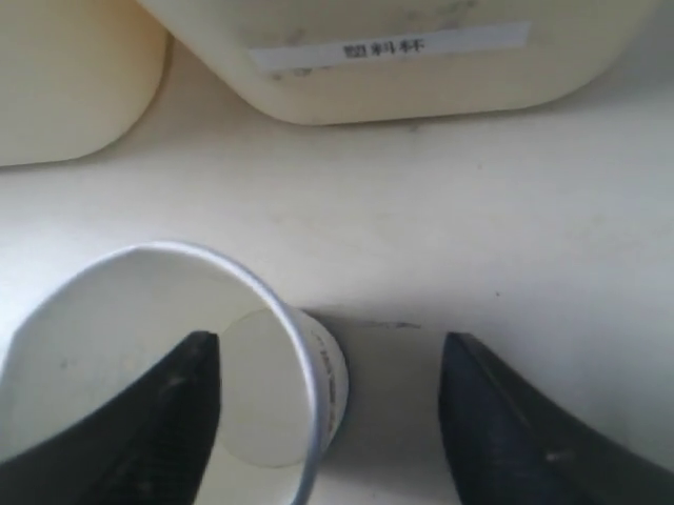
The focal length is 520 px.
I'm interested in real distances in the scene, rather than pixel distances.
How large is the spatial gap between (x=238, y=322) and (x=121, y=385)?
54 millimetres

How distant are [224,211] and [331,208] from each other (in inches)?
1.71

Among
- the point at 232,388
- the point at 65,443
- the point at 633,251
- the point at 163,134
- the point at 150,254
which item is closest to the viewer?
the point at 65,443

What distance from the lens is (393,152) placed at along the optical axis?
19.5cm

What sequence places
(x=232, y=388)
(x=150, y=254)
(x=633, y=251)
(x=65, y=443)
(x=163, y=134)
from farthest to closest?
(x=163, y=134) > (x=232, y=388) > (x=633, y=251) > (x=150, y=254) > (x=65, y=443)

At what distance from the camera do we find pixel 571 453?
72mm

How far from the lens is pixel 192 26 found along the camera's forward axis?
134mm

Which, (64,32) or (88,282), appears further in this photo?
(64,32)

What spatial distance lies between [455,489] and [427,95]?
12.6 cm

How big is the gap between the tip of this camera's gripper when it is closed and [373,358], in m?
0.062

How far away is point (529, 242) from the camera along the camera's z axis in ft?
0.577

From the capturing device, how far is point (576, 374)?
0.537 ft

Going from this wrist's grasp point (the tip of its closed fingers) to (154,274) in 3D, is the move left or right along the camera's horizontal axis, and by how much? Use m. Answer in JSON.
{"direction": "left", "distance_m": 0.044}

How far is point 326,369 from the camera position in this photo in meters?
0.130

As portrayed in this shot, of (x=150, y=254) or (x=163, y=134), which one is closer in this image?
(x=150, y=254)

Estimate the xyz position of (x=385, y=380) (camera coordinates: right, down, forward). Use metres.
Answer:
(0.017, 0.051, 0.177)

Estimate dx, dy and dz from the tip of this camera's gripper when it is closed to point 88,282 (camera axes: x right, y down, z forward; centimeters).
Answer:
(-5.6, -2.0, 0.1)

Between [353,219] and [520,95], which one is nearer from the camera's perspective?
[520,95]

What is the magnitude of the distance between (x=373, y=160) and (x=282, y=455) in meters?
0.110

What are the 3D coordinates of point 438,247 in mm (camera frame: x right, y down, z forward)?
(36, 6, 183)

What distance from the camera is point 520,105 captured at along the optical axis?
182mm

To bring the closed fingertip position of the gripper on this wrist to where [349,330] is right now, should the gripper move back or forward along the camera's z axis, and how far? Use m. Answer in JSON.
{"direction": "forward", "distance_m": 0.064}

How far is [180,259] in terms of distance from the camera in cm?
11.9

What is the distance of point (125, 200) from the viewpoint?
0.217 meters

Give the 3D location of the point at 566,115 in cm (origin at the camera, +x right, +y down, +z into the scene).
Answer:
(8.1, -4.0, 18.3)

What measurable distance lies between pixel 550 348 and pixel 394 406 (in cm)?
5.4
